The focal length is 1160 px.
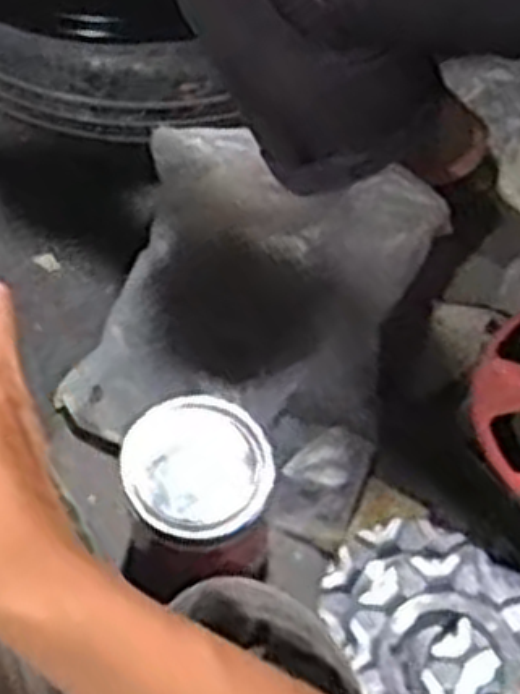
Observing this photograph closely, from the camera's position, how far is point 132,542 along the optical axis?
0.894 metres

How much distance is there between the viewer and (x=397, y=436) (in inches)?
37.98

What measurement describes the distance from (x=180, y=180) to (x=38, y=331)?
0.184m

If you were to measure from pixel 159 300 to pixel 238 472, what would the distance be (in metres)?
0.191

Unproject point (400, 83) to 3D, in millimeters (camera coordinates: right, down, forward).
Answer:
(107, -199, 880)

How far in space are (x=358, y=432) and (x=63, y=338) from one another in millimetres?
264

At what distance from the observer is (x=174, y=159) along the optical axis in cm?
98.3

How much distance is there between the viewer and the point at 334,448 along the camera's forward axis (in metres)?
0.929

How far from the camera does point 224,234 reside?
0.947 metres

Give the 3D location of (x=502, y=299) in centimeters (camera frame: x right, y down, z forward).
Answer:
(20.6, -4.3, 102.9)

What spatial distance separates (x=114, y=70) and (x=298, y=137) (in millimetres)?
224

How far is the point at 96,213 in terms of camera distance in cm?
122.9

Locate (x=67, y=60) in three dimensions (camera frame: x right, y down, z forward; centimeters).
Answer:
(-16.9, -25.0, 99.4)

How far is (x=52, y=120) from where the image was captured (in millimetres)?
1059

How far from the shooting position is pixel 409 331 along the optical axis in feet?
3.284

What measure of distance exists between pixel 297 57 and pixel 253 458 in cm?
27.1

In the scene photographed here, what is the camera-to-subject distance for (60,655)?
0.416m
